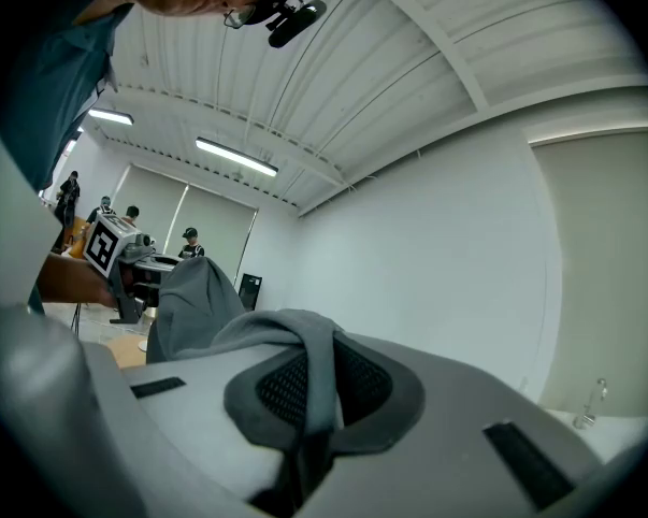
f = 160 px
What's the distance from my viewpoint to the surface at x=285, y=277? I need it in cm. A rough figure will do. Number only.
371

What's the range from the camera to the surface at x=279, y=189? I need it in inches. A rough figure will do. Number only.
126

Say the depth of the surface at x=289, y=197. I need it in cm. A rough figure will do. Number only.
344

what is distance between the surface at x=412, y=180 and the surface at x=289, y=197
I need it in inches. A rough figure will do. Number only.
107

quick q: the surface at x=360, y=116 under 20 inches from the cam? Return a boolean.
False

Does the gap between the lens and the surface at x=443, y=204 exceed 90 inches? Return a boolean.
False

